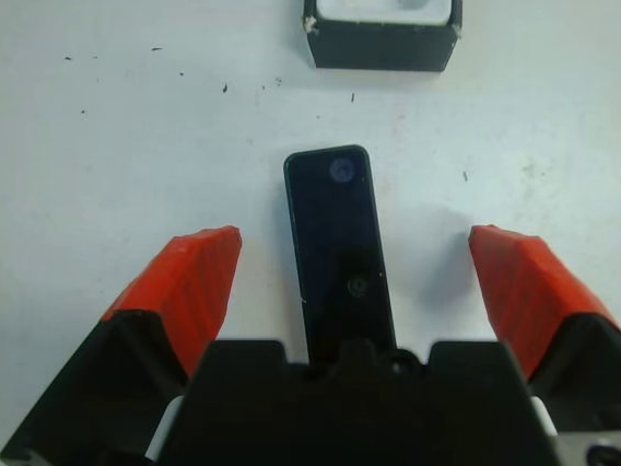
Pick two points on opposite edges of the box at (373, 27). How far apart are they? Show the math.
Physical span ≈ 4.9 cm
Endpoints: (302, 27), (461, 27)
Span in pixels = 461 − 302 = 159 px
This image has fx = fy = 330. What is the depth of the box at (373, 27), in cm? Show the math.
Distance = focal length × physical span ÷ span in pixels = 330 × 4.9 ÷ 159 = 10.2 cm
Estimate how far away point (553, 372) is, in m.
0.079
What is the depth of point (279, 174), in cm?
11.8
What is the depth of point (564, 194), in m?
0.118
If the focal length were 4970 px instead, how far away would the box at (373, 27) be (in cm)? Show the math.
Distance = focal length × physical span ÷ span in pixels = 4970 × 4.9 ÷ 159 = 153.2 cm
